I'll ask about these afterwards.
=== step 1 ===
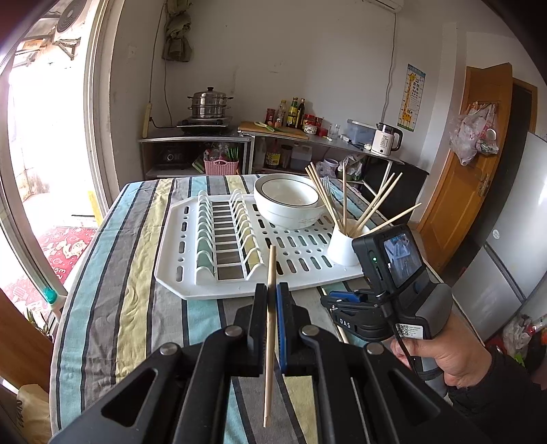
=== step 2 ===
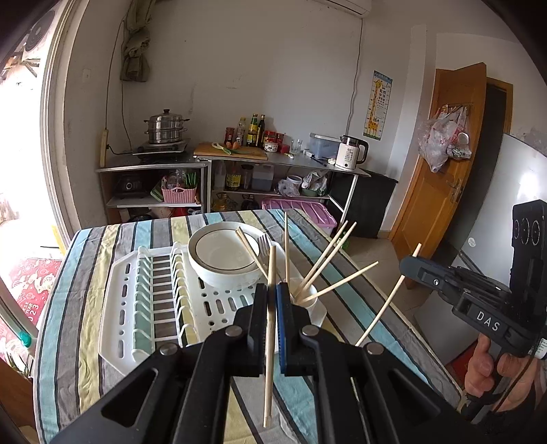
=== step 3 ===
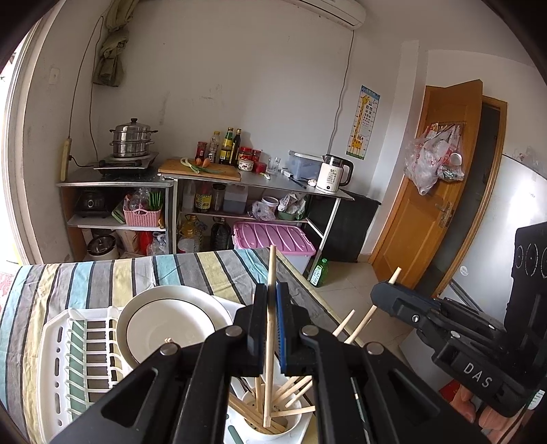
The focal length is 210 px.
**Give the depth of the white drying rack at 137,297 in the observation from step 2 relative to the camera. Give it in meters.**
0.314 metres.

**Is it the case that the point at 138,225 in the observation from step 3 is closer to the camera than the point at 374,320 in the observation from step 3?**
Yes.

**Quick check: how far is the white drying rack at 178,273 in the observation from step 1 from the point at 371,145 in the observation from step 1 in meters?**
I'd say 1.533 metres.

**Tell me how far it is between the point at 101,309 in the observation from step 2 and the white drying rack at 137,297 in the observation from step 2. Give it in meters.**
Around 0.083 metres.

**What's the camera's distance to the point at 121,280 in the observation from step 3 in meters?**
Maybe 0.339 metres.

